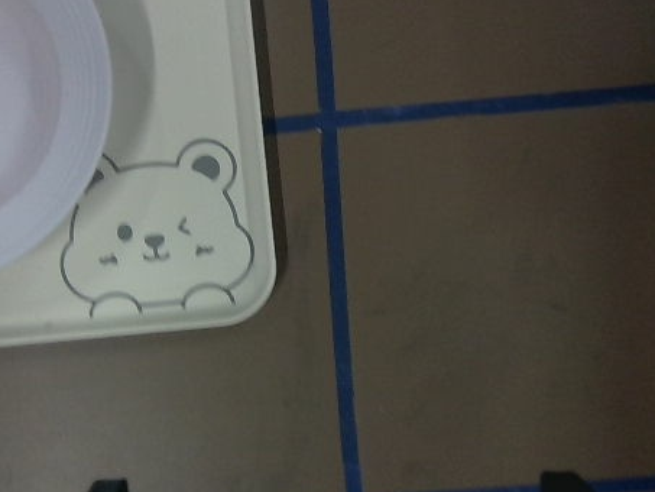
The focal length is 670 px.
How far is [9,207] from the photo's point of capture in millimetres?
393

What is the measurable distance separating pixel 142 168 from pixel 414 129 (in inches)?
6.45

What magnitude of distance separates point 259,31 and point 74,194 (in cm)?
14.7

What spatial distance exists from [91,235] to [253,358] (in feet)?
0.40

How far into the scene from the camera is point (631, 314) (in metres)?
0.42

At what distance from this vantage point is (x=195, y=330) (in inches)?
15.98

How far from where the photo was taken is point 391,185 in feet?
1.33

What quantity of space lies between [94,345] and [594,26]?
35.4cm

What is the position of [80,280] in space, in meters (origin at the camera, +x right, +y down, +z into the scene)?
(-0.150, 0.021, 0.398)

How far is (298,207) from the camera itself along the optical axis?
0.41 m

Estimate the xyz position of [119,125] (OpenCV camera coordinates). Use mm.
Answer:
(-124, -72, 394)

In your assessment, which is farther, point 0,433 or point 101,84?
point 0,433

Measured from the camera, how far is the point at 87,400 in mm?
403

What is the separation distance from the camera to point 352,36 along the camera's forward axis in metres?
0.40

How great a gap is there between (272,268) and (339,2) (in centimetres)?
16.2

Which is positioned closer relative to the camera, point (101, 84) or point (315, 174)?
point (101, 84)

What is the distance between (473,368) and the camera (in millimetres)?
417

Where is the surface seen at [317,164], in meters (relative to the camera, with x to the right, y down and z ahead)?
(-0.006, -0.049, 0.403)

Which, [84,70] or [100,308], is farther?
[100,308]

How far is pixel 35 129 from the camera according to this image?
388 millimetres

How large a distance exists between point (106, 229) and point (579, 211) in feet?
0.93
